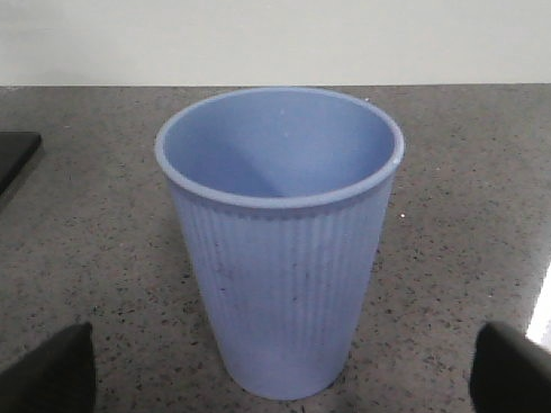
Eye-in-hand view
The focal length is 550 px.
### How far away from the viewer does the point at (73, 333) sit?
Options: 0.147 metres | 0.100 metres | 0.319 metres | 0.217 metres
0.100 metres

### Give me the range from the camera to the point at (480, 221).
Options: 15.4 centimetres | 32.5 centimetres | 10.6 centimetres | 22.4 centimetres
32.5 centimetres

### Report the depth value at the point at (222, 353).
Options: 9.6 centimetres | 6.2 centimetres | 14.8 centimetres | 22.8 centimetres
22.8 centimetres

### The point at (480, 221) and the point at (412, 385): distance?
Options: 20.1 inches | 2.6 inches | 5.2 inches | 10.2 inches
5.2 inches

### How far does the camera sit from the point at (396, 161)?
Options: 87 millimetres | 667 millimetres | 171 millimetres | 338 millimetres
171 millimetres

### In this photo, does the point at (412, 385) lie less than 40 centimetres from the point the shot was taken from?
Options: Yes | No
Yes

